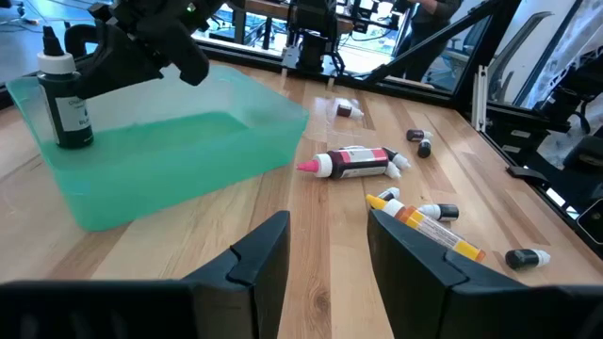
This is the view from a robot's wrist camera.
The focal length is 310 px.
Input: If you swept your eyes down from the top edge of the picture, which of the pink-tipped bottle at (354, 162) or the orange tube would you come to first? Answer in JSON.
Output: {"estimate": "the pink-tipped bottle"}
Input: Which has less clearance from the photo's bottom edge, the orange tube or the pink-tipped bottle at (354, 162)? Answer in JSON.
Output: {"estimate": "the orange tube"}
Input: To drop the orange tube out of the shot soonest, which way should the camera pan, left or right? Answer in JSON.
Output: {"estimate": "left"}
